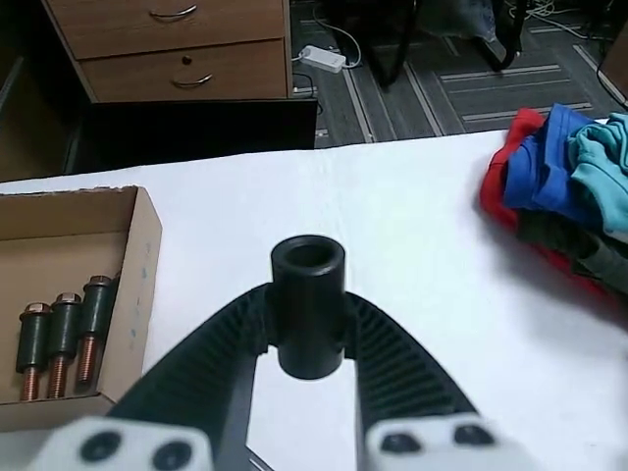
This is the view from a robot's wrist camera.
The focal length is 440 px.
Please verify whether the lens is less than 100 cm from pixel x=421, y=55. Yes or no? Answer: No
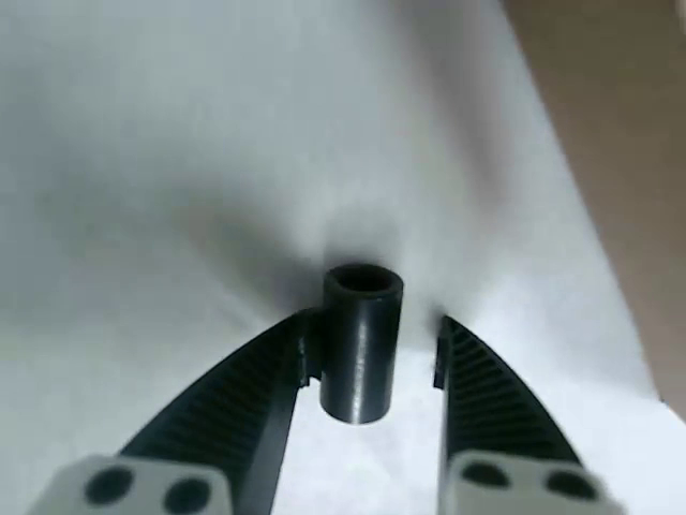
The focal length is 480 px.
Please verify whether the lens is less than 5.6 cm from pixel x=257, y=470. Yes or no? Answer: No
